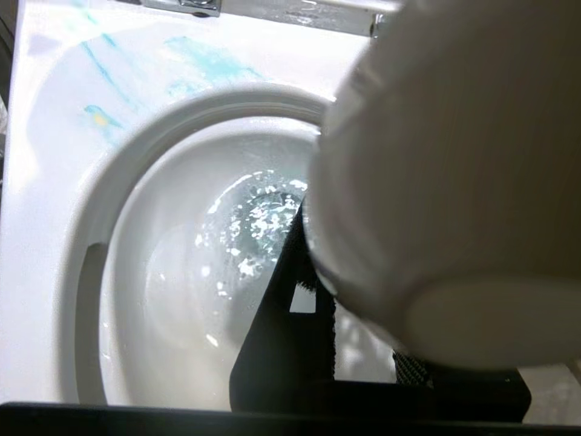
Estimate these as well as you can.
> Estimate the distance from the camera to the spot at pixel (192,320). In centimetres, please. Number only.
43.9
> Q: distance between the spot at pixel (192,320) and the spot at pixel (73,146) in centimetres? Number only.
22.2
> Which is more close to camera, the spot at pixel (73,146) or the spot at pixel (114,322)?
spot at pixel (73,146)
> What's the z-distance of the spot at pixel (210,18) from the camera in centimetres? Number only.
30.0
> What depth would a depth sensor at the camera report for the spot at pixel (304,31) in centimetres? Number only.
30.1
